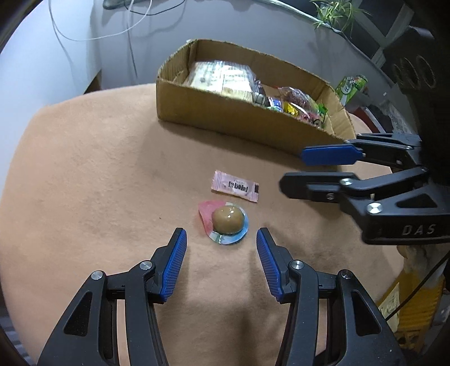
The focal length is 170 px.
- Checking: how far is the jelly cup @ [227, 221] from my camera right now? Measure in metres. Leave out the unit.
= 0.145
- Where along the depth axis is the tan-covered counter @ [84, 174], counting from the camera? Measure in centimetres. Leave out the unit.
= 14.4
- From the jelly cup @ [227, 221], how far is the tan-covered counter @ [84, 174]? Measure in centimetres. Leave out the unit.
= 16.0
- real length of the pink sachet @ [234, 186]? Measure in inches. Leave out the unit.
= 2.0
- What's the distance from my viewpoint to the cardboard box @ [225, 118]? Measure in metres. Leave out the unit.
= 0.173
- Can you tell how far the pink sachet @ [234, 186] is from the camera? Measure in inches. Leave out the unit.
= 6.8
